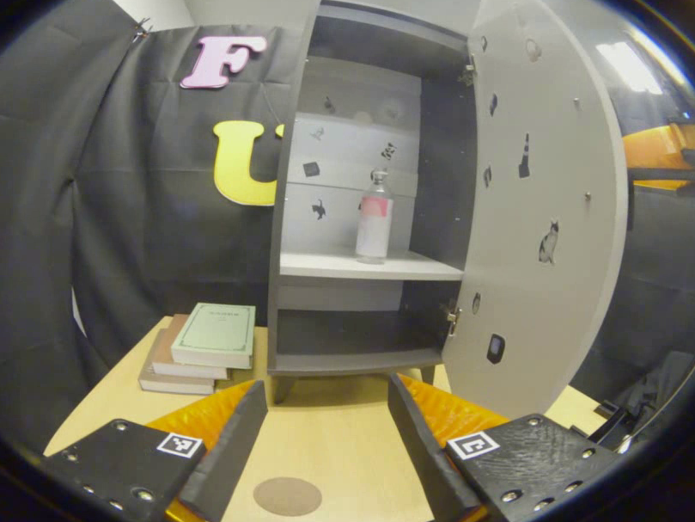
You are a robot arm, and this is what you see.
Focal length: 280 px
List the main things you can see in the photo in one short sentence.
An open grey cabinet with a bottle inside, a stack of books, a wooden table, two wall letters, black curtains and the gripper's jaws.

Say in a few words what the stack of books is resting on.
On the light wooden table.

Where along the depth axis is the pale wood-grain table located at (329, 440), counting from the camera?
16.9 inches.

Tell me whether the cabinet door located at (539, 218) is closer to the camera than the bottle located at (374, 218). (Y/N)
Y.

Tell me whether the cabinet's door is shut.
No, it's open.

